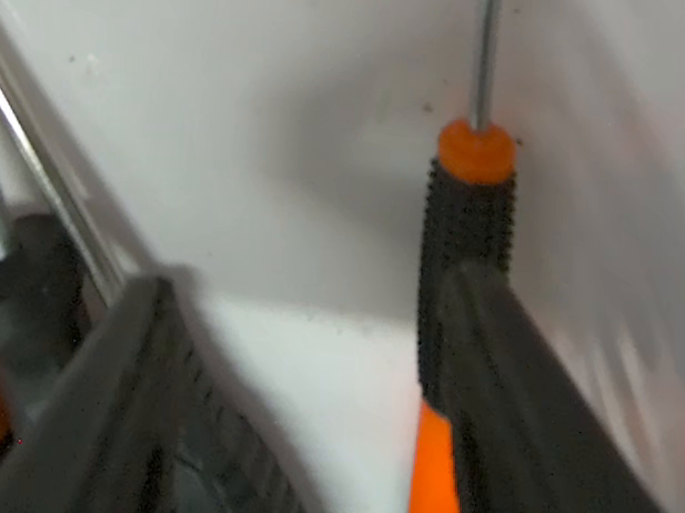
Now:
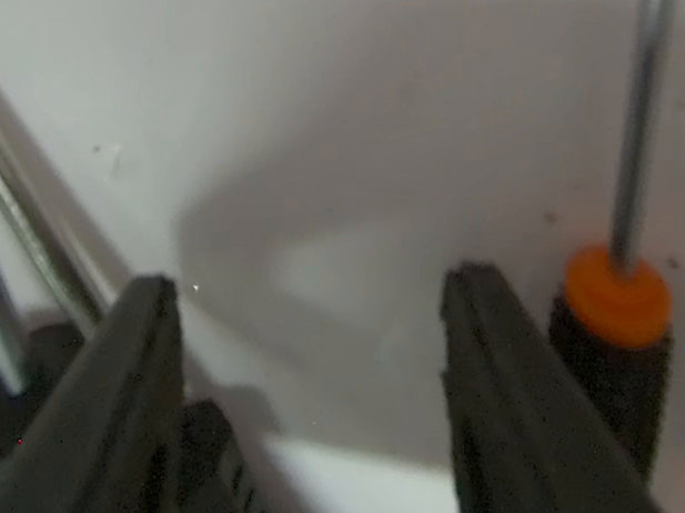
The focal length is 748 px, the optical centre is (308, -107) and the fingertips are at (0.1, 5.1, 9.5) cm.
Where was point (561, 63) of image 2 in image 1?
out of view
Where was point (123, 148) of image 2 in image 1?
[94, 59]
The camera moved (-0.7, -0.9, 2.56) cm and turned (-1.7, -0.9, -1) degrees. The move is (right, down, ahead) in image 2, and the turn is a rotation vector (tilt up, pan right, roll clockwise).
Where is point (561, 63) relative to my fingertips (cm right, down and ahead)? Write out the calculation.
In image 1: out of view, so can't triangulate
Estimated depth ~ 8.9 cm
Right of the camera = (x - centre x) * depth / focal length = (561 - 308) * 8.9 / 748 = 3.0 cm
Down from the camera = (y - centre y) * depth / focal length = (63 - (-107)) * 8.9 / 748 = 2.0 cm
From the fingertips = (right, down, depth) - fingertips = (3.0, 2.0, 8.9) - (0.1, 5.1, 9.5) = (2.9, -3.1, -0.6) cm
Would the fingertips close on that exact spot? no
